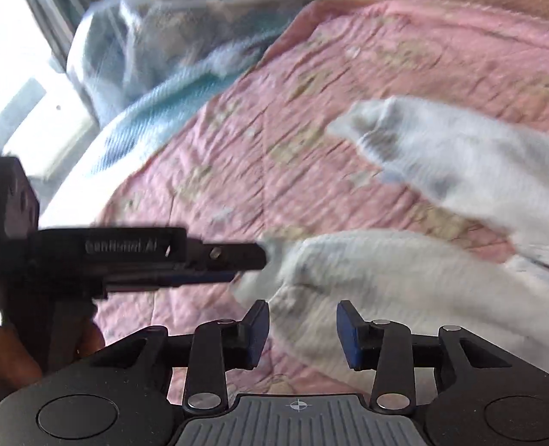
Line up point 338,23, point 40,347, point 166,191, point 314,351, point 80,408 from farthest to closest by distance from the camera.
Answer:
point 338,23, point 166,191, point 314,351, point 40,347, point 80,408

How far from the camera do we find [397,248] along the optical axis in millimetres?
184

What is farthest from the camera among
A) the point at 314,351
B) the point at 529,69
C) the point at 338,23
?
the point at 338,23

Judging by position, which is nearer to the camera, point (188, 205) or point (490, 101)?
point (490, 101)

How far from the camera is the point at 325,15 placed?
453 mm

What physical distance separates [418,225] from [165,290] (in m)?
0.226

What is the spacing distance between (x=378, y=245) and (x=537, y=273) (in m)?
0.100

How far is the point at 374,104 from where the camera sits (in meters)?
0.269

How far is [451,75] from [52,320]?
1.267 feet

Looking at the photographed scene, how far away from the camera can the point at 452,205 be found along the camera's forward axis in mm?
193

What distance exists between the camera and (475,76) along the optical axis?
25.4 centimetres

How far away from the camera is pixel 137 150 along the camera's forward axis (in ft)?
1.748

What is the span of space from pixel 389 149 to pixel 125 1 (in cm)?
69.1

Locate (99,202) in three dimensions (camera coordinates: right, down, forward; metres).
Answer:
(-0.303, -0.037, 0.492)

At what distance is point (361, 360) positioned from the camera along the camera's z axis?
0.283 ft

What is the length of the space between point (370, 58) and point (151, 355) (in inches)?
15.93

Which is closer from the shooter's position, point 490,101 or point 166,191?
point 490,101

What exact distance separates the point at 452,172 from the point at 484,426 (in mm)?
194

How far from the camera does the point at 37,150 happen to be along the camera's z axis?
3062 mm

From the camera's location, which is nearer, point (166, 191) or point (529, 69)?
point (529, 69)

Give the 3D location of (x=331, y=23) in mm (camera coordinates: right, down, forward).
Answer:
(85, -328, 444)

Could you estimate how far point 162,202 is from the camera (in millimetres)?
380

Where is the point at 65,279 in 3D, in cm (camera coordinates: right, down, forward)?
(-10.5, 2.6, 13.3)
